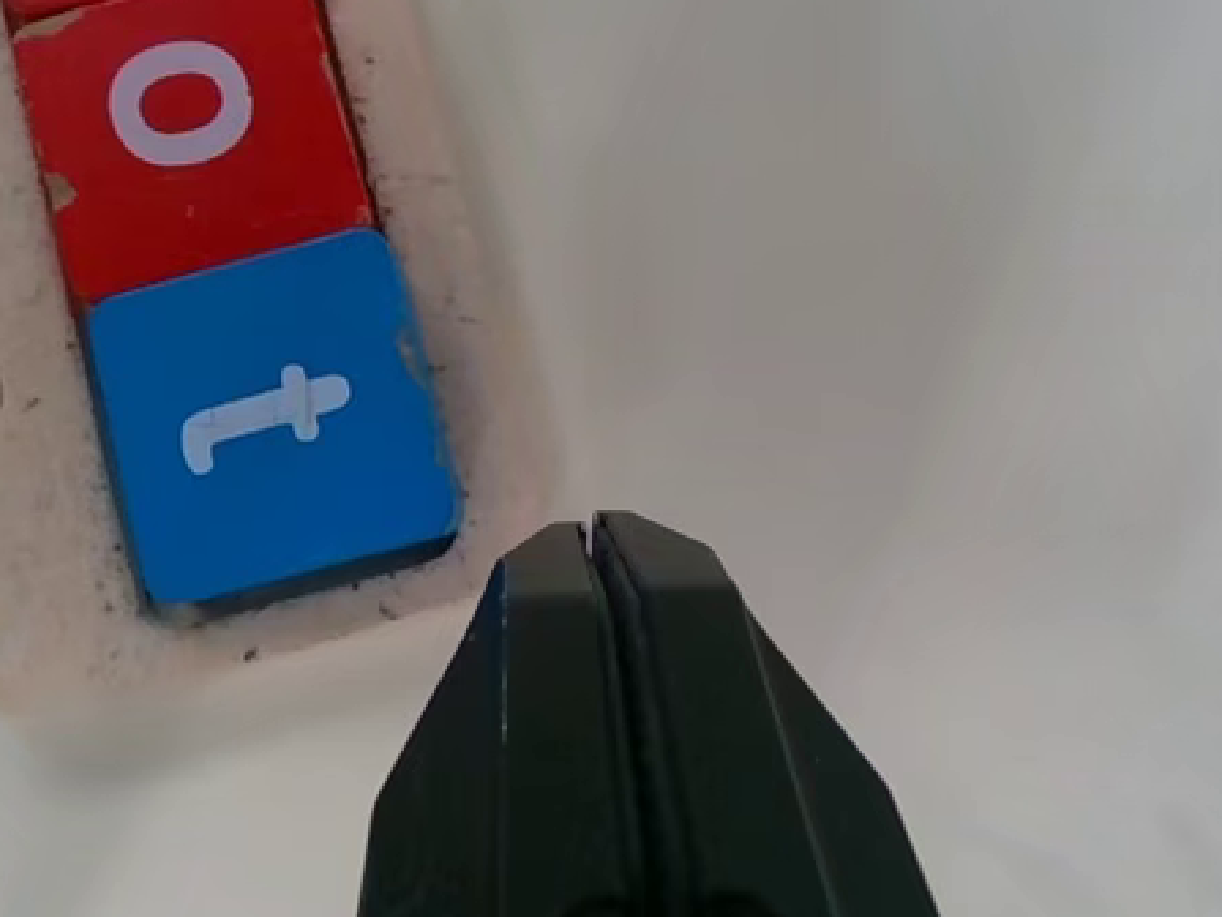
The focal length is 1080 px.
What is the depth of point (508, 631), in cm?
7.5
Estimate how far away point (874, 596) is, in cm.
12.6
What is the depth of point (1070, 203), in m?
0.134
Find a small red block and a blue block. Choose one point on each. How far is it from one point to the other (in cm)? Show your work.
Small red block: pixel (192, 140), depth ≈ 11.2 cm
Blue block: pixel (265, 397), depth ≈ 10.6 cm
Gap across the image ≈ 2.9 cm
Depth gap = 11.2 - 10.6 = 0.6 cm
Total distance = sqrt(gap across the image^2 + depth gap^2) = sqrt(2.9^2 + 0.6^2) = 3.0 cm
